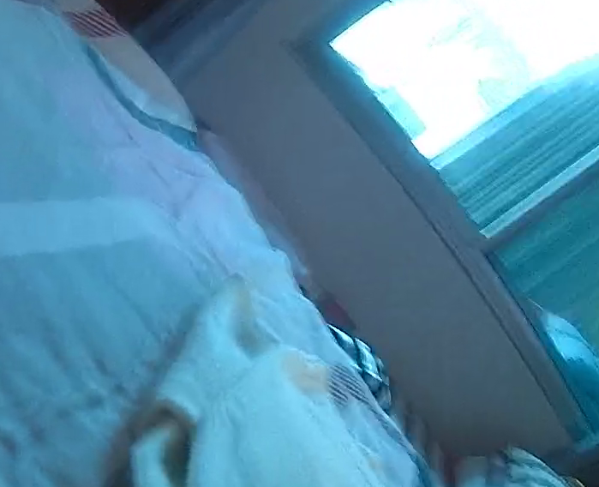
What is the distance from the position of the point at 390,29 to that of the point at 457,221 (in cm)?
71.5

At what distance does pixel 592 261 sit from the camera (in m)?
2.110

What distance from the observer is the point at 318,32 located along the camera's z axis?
6.677 feet

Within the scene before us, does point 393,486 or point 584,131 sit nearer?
point 393,486

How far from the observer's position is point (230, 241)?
1.389 feet

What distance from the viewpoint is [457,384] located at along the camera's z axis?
1.998 metres

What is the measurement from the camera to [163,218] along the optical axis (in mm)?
341

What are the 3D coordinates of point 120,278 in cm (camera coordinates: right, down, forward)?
(-7.3, 1.3, 25.6)

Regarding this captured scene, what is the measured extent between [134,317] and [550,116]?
6.892 feet

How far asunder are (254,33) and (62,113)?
1806 millimetres

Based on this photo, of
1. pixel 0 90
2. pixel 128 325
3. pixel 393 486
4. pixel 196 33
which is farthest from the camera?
pixel 196 33

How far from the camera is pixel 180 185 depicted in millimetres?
408

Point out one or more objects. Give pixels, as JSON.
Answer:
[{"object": "cream garment", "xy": [247, 445]}]

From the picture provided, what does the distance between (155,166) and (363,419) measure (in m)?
0.224

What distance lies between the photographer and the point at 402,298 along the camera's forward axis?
2.006 meters

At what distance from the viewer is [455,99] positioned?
7.004ft

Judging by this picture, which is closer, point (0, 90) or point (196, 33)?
point (0, 90)

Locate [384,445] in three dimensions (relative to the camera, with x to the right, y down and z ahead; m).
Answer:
(0.063, 0.142, 0.439)
